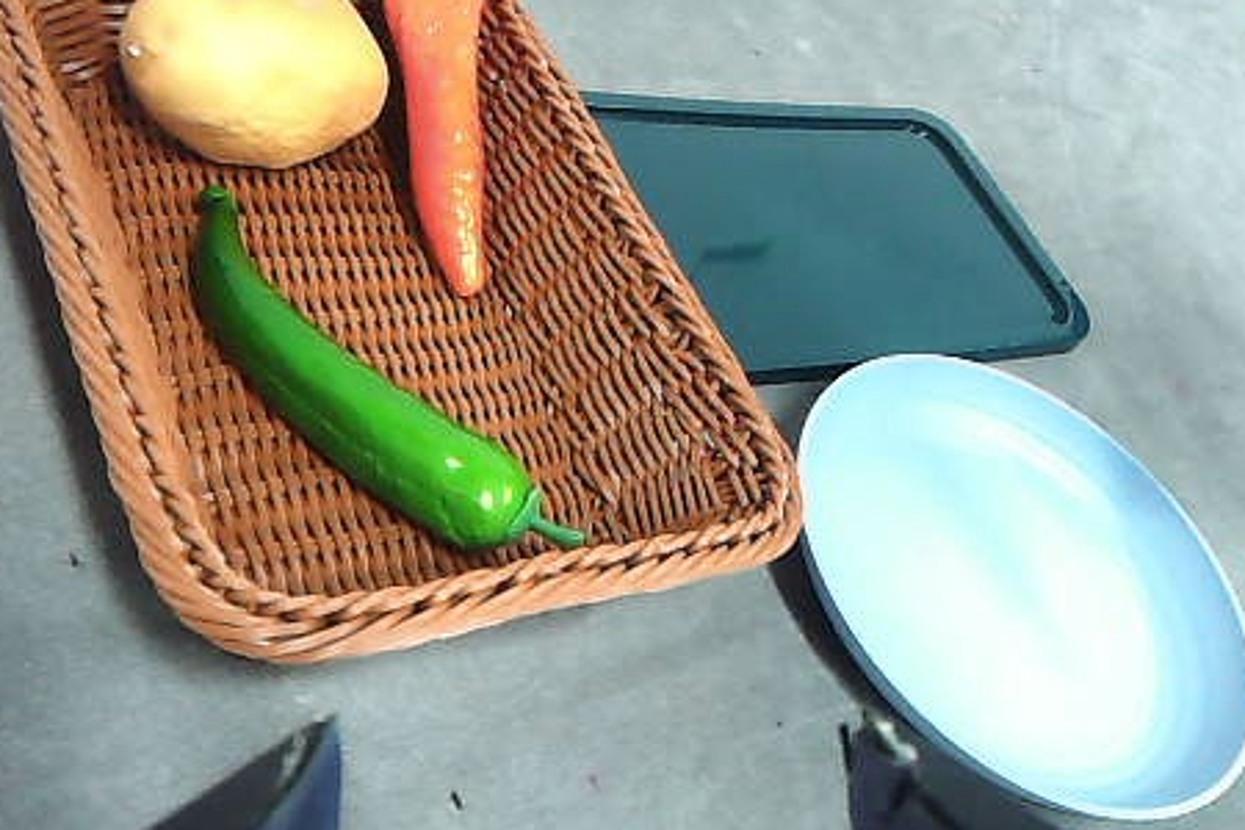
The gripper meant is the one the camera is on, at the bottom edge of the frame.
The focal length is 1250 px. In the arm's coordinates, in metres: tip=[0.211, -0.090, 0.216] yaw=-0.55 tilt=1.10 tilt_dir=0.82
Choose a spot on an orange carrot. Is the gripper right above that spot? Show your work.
Orange carrot: at (435, 76)
Going straight down, the gripper lands: below the picture
Gap right in the picture ≈ -0.009 m
Gap up in the picture ≈ 0.336 m
Picture right, in the arm's axes = (cos(yaw), sin(yaw)) = (cos(-0.55), sin(-0.55)) = (0.853, -0.523)
Picture up, in the arm's axes = (-sin(yaw), cos(yaw)) = (0.523, 0.853)
Move = gap right · picture right + gap up · picture up = -0.009 · (0.853, -0.523) + 0.336 · (0.523, 0.853) = (0.168, 0.291) m
New position = tip + move = (0.211, -0.090) + (0.168, 0.291) = (0.379, 0.201) m
Length of the move = √(0.168² + 0.291²) = 0.336 m
Lined up (within 0.02 m)? 0.336 ≥ 0.02, so no
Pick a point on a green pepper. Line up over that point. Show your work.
Green pepper: at (361, 402)
Going straight down, the gripper lands: below the picture
Gap right in the picture ≈ -0.013 m
Gap up in the picture ≈ 0.195 m
Picture right, in the arm's axes = (cos(yaw), sin(yaw)) = (cos(-0.55), sin(-0.55)) = (0.853, -0.523)
Picture up, in the arm's axes = (-sin(yaw), cos(yaw)) = (0.523, 0.853)
Move = gap right · picture right + gap up · picture up = -0.013 · (0.853, -0.523) + 0.195 · (0.523, 0.853) = (0.091, 0.173) m
New position = tip + move = (0.211, -0.090) + (0.091, 0.173) = (0.302, 0.083) m
Length of the move = √(0.091² + 0.173²) = 0.195 m
Lined up before moving (within 0.02 m)? 0.195 ≥ 0.02, so no
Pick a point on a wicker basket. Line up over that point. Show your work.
Wicker basket: at (106, 391)
Going straight down, the gripper lands: below the picture
Gap right in the picture ≈ -0.076 m
Gap up in the picture ≈ 0.166 m
Picture right, in the arm's axes = (cos(yaw), sin(yaw)) = (cos(-0.55), sin(-0.55)) = (0.853, -0.523)
Picture up, in the arm's axes = (-sin(yaw), cos(yaw)) = (0.523, 0.853)
Move = gap right · picture right + gap up · picture up = -0.076 · (0.853, -0.523) + 0.166 · (0.523, 0.853) = (0.022, 0.181) m
New position = tip + move = (0.211, -0.090) + (0.022, 0.181) = (0.233, 0.091) m
Length of the move = √(0.022² + 0.181²) = 0.182 m
Lined up before moving (within 0.02 m)? 0.182 ≥ 0.02, so no
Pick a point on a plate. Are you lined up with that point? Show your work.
Plate: at (1025, 585)
Going straight down, the gripper lands: below the picture
Gap right in the picture ≈ 0.255 m
Gap up in the picture ≈ 0.234 m
Picture right, in the arm's axes = (cos(yaw), sin(yaw)) = (cos(-0.55), sin(-0.55)) = (0.853, -0.523)
Picture up, in the arm's axes = (-sin(yaw), cos(yaw)) = (0.523, 0.853)
Move = gap right · picture right + gap up · picture up = 0.255 · (0.853, -0.523) + 0.234 · (0.523, 0.853) = (0.340, 0.066) m
New position = tip + move = (0.211, -0.090) + (0.340, 0.066) = (0.551, -0.024) m
Length of the move = √(0.340² + 0.066²) = 0.346 m
Lined up (within 0.02 m)? 0.346 ≥ 0.02, so no
